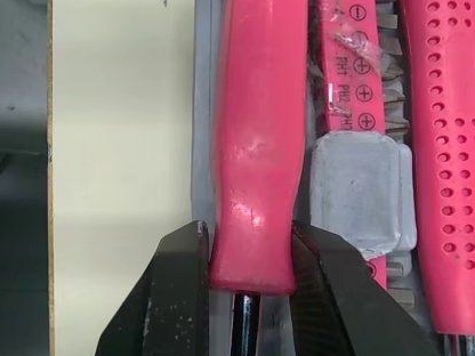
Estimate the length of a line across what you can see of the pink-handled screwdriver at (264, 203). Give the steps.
Real span ~ 1.6 cm
Endpoints: (216, 202), (292, 205)
Span in pixels = sqrt((292 - 216)**2 + (205 - 202)**2) = 76 px
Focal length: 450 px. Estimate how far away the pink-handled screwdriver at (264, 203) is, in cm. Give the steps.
Distance = focal length * real span / span in pixels = 450 * 1.6 / 76 = 9.5 cm
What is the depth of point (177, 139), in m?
0.131
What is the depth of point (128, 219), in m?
0.129
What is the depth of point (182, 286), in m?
0.070
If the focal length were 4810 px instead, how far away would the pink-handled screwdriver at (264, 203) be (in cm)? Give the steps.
Distance = focal length * real span / span in pixels = 4810 * 1.6 / 76 = 101.3 cm
